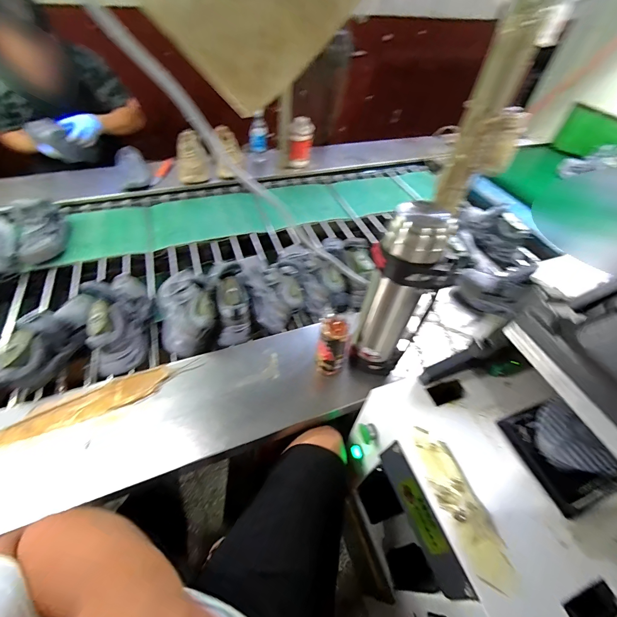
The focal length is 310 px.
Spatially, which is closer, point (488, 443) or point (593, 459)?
point (593, 459)

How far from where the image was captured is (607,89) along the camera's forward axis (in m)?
1.513

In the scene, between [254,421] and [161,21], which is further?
[254,421]

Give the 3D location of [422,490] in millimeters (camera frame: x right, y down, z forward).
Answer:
(172, 275, 464)

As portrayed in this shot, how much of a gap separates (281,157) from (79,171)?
77.6 cm

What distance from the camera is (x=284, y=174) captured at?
53.58 inches

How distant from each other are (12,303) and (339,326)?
0.864 metres

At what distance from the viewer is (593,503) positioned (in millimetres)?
456

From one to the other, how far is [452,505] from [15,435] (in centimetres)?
78.2

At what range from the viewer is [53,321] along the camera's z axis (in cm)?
69.3

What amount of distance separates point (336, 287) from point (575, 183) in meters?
1.456

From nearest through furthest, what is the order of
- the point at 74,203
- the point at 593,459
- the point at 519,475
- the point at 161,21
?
the point at 161,21, the point at 593,459, the point at 519,475, the point at 74,203

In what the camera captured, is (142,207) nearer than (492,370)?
No

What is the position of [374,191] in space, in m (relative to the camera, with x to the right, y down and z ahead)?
(0.300, -0.537, 1.407)

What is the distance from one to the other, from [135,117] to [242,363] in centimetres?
131.9

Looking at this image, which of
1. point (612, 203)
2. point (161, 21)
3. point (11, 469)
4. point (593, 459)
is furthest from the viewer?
point (612, 203)

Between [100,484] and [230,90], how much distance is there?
0.673 meters

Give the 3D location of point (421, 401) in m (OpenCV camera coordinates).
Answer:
(0.203, 0.168, 0.554)

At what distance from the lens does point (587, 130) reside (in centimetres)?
164.3

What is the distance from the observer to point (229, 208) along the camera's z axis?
47.11 inches

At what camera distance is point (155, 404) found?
649mm

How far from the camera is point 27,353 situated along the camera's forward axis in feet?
2.082

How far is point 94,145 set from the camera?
122.3cm
